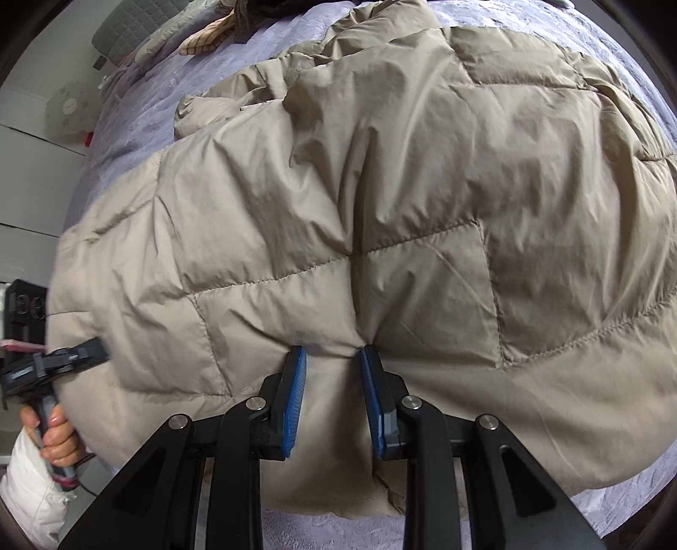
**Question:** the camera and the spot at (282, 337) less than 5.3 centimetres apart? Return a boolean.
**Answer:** false

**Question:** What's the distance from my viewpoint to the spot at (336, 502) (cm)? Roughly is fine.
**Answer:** 10 centimetres

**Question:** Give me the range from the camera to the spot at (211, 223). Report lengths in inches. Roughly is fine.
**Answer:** 4 inches

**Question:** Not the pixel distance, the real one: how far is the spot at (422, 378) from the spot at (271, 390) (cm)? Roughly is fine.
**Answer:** 6 centimetres

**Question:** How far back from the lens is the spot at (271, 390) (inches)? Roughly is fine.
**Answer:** 3 inches

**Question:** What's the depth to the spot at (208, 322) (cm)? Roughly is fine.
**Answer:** 12 centimetres

